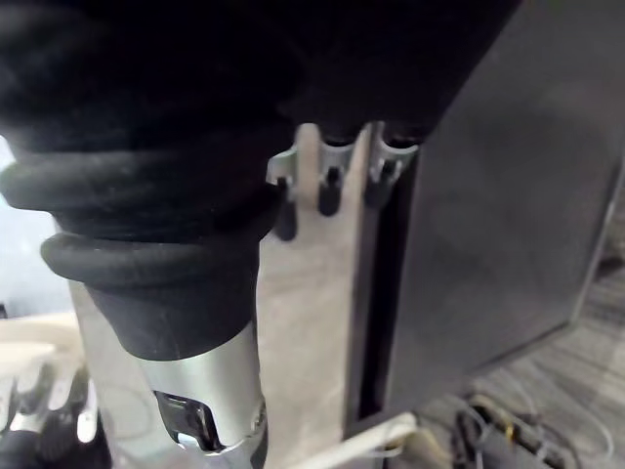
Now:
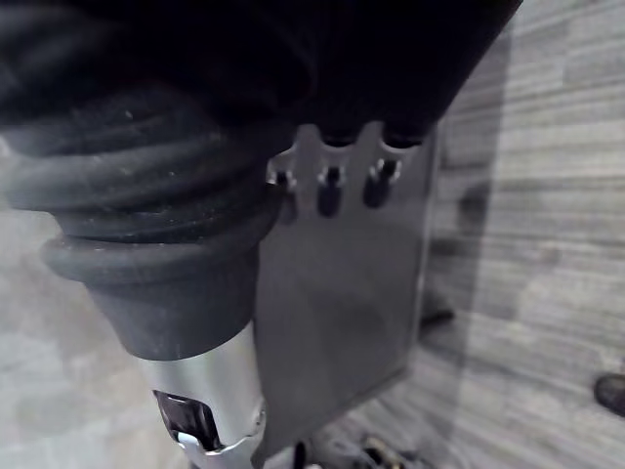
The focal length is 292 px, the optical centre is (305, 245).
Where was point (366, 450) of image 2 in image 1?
[474, 407]
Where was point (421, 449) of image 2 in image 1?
[545, 414]
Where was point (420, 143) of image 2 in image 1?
on the gripper
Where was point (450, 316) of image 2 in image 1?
[617, 264]
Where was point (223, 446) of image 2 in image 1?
on the gripper
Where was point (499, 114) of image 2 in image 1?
out of view
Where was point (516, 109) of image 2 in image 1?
out of view
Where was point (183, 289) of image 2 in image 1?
on the gripper
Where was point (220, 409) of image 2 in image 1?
on the gripper
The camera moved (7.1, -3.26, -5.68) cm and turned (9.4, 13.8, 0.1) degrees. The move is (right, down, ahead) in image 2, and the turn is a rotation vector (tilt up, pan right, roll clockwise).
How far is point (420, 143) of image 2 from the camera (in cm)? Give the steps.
Same point in image 1: it moves with the camera, so can't triangulate
Estimated depth ~ 12.2 cm
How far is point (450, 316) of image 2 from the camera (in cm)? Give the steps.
Same point in image 1: (617, 264)
Lens distortion: too large to triangulate
Estimated depth ~ 59.4 cm
